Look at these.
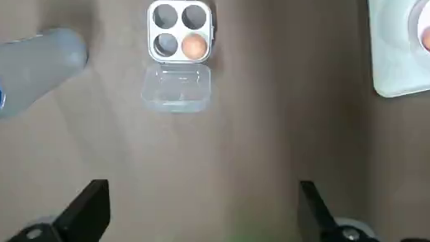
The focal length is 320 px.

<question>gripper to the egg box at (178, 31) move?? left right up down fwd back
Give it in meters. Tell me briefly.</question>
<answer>About 0.071 metres left, 0.084 metres up and 0.386 metres forward.</answer>
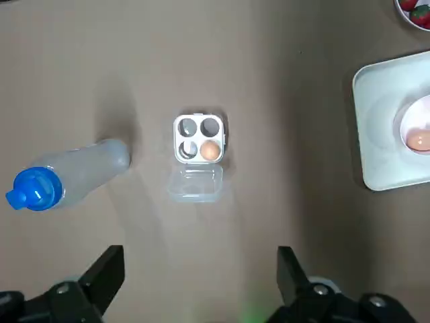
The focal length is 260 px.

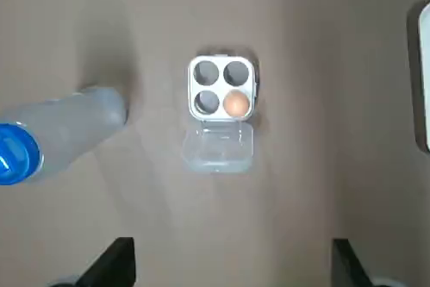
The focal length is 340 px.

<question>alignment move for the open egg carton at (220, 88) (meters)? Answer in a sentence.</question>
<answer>Translate 0.049 metres left and 0.076 metres up.</answer>
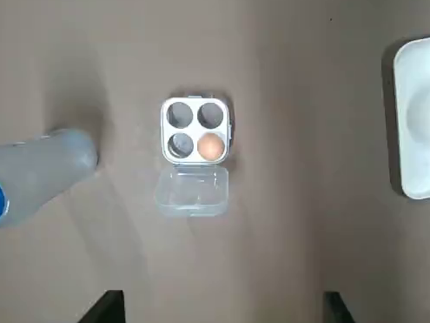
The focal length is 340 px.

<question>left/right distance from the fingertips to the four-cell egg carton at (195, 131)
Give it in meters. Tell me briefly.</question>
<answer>0.074 metres left, roughly.</answer>
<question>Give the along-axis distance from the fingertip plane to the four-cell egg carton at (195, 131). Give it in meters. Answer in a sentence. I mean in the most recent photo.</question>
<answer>That'd be 0.383 metres.</answer>
